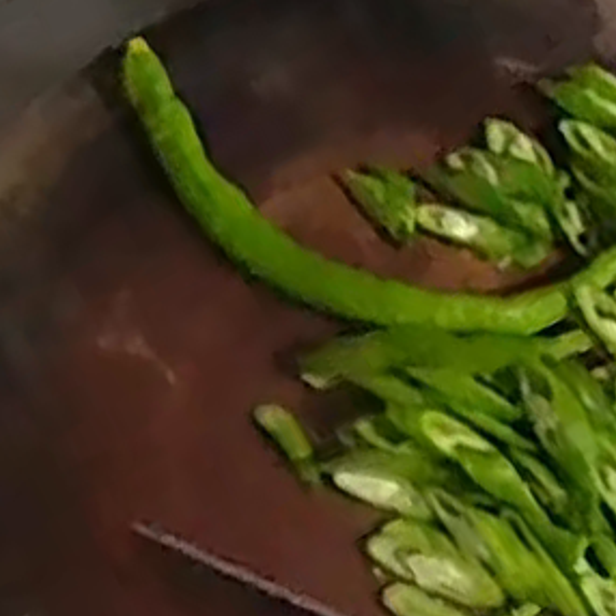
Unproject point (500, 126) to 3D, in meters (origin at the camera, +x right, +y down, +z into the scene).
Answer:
(0.075, -0.071, 0.490)

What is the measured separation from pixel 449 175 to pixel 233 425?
0.411 ft

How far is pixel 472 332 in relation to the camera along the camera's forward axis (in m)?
0.451

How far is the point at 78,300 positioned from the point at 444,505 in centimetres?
15.4

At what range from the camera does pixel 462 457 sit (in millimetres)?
431

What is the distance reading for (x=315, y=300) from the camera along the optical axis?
46.3 cm

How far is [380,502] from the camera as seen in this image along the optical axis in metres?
0.448

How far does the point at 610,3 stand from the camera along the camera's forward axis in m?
0.521

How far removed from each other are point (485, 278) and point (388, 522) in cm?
10.0

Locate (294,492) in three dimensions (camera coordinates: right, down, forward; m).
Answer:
(-0.005, 0.064, 0.453)

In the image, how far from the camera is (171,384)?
1.533 feet

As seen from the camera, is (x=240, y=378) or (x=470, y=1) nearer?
(x=240, y=378)

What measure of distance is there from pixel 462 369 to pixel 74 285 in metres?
0.149

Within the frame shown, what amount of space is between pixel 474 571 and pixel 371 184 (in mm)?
147

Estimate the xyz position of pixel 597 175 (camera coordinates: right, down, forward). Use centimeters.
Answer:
(10.9, -5.0, 47.3)

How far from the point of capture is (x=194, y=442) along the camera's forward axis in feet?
1.502

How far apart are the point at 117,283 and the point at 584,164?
0.596ft

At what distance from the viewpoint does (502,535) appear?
0.435 m

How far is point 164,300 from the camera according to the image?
482 mm
